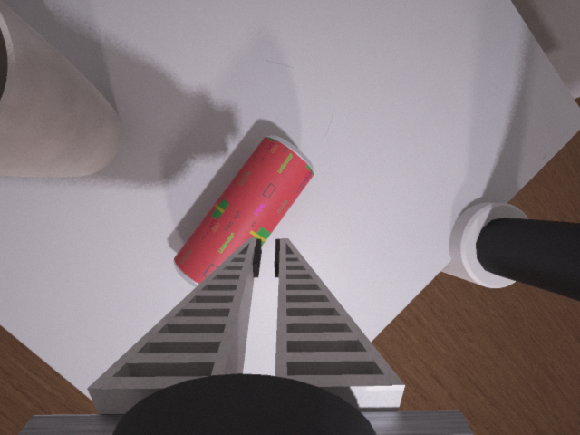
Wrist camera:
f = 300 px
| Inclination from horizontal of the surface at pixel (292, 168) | 13 deg |
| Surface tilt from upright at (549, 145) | 90 deg |
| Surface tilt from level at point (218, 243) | 11 deg |
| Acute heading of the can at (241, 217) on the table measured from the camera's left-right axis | 53 deg |
